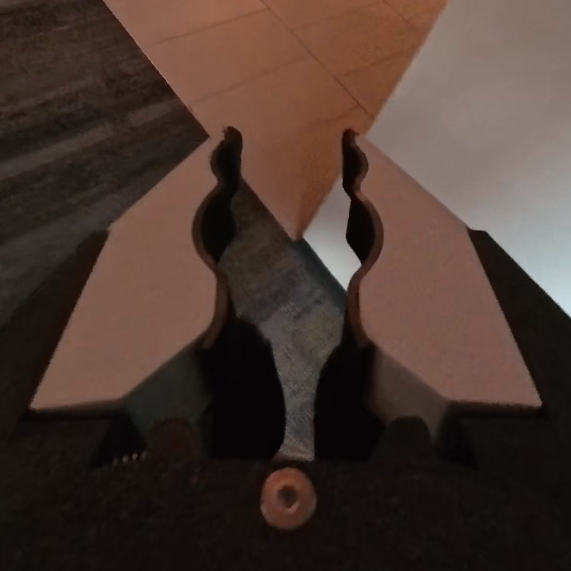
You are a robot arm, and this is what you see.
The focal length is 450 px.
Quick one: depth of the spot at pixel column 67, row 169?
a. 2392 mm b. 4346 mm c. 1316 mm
c.
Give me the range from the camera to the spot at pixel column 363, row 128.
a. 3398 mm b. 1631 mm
b.
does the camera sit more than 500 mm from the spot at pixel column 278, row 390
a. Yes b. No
a.
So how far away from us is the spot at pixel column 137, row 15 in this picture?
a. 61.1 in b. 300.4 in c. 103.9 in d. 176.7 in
a.
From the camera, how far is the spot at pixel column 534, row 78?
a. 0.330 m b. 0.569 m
b.
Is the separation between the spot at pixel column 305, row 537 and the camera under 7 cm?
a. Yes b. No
a.
